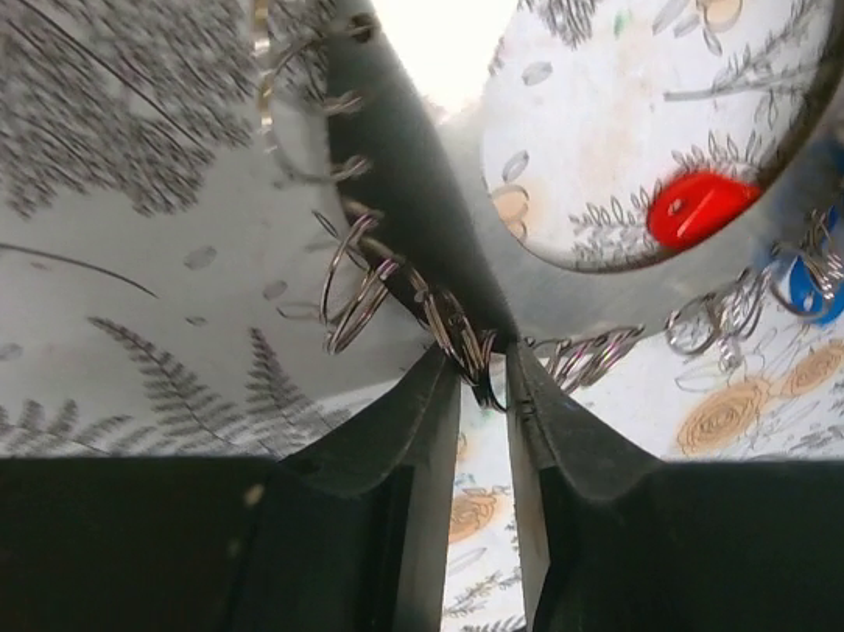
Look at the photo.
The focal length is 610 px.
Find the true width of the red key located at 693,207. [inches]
0.9 inches
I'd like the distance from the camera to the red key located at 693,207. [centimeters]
15.1 centimeters
